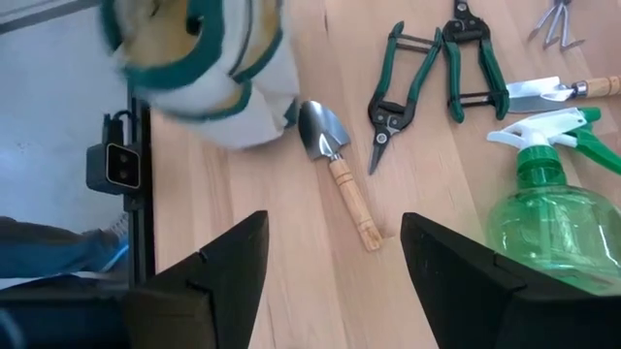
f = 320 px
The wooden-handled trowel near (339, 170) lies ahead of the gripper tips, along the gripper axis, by 0.200 m.
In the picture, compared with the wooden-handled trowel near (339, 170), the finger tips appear lower.
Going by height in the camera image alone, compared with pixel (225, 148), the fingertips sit lower.
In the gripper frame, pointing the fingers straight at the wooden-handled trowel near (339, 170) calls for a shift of 0.019 m right and 0.052 m down.
